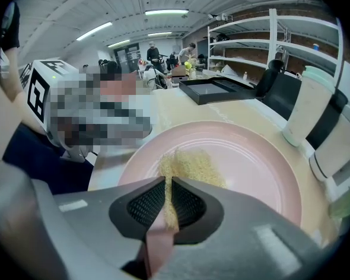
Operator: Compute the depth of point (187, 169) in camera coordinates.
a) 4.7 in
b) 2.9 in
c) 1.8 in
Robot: a) 4.7 in
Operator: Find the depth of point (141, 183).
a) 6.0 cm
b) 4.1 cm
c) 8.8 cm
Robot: c) 8.8 cm
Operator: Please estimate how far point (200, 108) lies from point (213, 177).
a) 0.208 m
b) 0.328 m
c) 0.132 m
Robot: a) 0.208 m
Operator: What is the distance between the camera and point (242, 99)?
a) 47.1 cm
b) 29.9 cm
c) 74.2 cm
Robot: b) 29.9 cm
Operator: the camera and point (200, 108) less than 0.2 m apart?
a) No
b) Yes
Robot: a) No
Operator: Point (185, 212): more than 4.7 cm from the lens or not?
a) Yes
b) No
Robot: a) Yes
